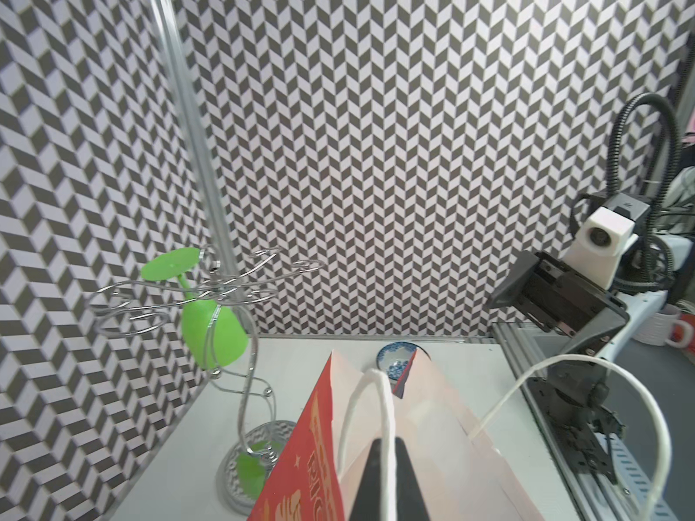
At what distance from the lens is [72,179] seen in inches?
17.69

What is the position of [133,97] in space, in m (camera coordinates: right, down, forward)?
(-0.357, -0.255, 0.551)

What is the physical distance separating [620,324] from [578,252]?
7.1cm

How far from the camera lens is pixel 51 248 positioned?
1.377 feet

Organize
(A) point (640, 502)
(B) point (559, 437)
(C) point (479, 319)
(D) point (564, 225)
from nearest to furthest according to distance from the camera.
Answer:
1. (A) point (640, 502)
2. (B) point (559, 437)
3. (D) point (564, 225)
4. (C) point (479, 319)

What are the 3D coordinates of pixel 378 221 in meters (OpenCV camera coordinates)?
(0.085, -0.088, 0.727)

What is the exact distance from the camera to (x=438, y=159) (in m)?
0.655

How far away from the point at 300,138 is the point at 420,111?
266 millimetres

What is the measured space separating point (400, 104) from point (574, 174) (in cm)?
41.4

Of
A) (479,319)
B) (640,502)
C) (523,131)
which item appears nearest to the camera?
(640,502)

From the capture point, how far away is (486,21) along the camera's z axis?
556 mm

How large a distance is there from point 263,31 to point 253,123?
15.8 centimetres

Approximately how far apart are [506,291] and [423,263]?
449 millimetres

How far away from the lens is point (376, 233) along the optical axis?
2.429ft

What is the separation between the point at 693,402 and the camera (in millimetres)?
506

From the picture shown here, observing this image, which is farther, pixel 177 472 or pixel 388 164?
pixel 388 164

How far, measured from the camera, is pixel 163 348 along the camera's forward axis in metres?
0.592

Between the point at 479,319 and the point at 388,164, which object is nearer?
the point at 388,164

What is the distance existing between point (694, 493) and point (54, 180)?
3.319 ft

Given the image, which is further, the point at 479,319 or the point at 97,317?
the point at 479,319

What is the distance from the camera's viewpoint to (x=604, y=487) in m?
0.398

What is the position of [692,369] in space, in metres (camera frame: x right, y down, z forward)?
(0.786, 0.229, 0.574)

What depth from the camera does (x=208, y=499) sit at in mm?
454
